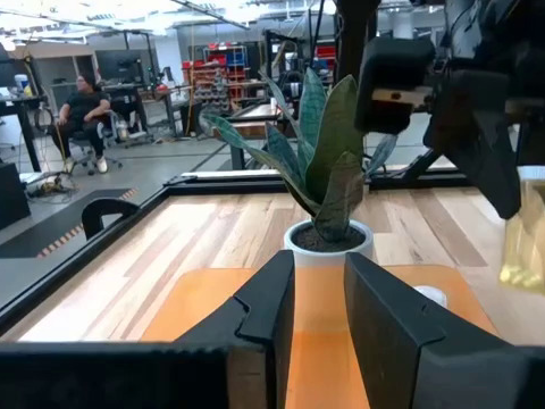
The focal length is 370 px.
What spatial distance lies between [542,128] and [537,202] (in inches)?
2.17

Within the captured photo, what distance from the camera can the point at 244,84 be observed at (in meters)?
4.924

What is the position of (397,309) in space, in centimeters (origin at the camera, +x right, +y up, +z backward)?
(2.4, -2.0, -7.0)

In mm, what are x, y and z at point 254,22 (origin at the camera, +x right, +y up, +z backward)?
(-229, 2421, -4908)

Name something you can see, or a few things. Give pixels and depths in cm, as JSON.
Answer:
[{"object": "small translucent pill bottle", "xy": [528, 232], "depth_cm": 19.3}]

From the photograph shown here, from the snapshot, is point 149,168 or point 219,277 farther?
point 149,168

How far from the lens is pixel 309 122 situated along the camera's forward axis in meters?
0.359

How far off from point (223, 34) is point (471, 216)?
5.014m

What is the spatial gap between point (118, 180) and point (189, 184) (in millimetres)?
3509

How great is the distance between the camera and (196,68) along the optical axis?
494.0 cm

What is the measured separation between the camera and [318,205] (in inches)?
13.92

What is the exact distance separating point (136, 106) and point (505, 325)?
5.384 m

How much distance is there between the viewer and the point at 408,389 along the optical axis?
6.4 cm

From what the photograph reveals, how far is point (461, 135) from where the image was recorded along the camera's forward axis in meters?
0.226

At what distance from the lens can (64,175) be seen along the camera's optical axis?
419.7 centimetres

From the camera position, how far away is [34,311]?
465 mm

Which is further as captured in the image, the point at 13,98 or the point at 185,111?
the point at 185,111
